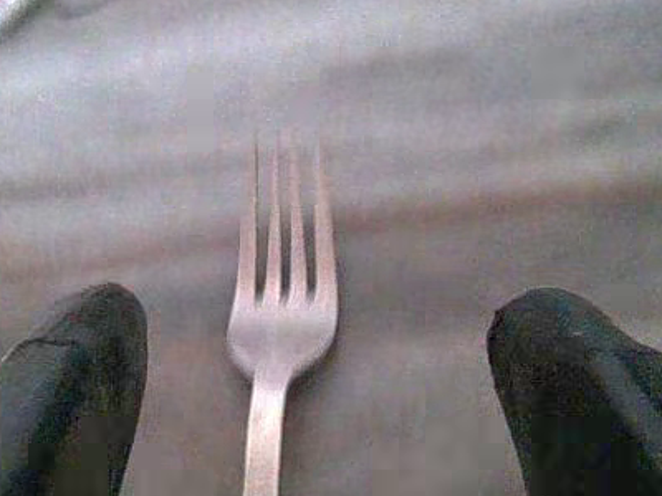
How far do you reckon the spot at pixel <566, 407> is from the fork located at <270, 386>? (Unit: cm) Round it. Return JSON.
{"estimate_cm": 6}
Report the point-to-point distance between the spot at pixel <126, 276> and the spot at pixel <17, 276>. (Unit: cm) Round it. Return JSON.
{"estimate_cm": 3}
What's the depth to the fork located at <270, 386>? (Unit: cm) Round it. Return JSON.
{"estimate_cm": 13}
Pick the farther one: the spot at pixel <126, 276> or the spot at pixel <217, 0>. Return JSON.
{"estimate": "spot at pixel <217, 0>"}
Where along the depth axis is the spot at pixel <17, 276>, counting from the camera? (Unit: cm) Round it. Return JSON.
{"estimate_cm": 16}
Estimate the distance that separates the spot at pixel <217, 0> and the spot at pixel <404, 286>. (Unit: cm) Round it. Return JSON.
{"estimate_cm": 17}
